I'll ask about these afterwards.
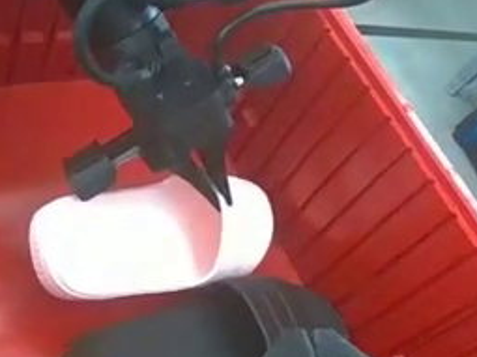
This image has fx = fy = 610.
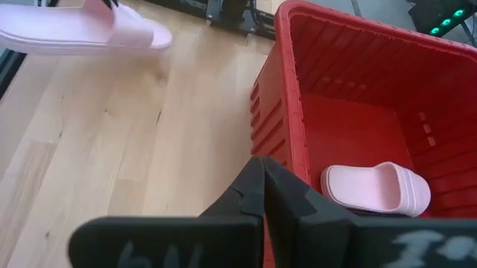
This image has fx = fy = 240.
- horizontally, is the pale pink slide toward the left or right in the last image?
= right
